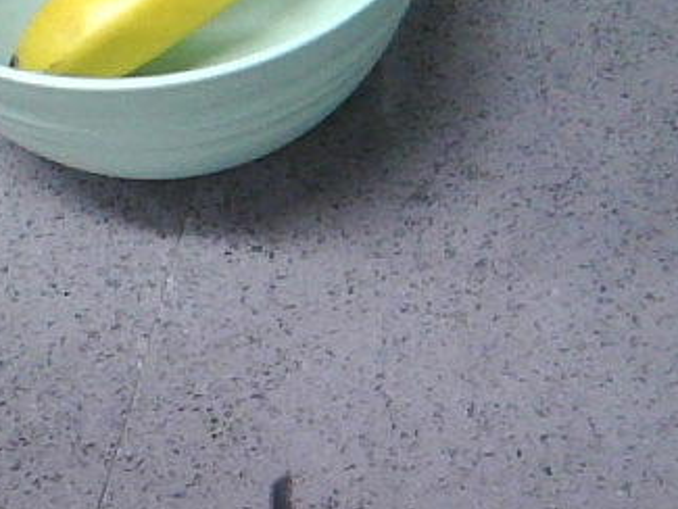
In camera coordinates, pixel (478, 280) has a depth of 360mm.
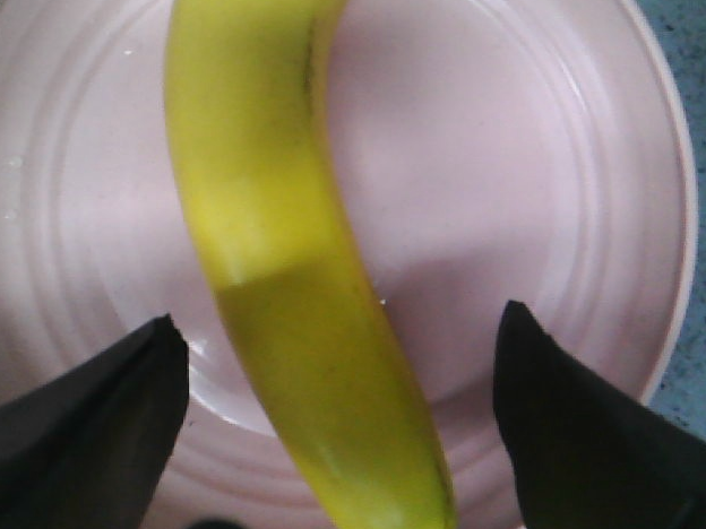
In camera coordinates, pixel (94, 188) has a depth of 160mm.
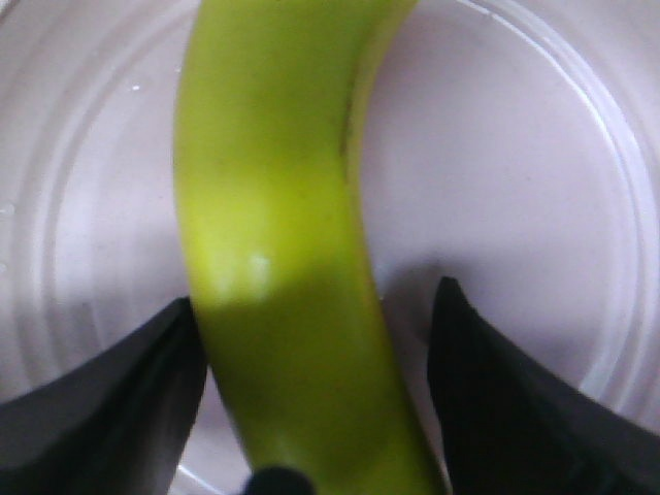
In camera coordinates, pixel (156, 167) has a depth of 133mm.
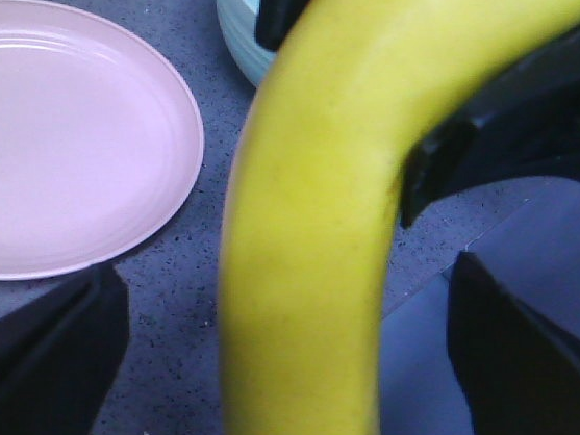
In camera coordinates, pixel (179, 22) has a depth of 415mm.
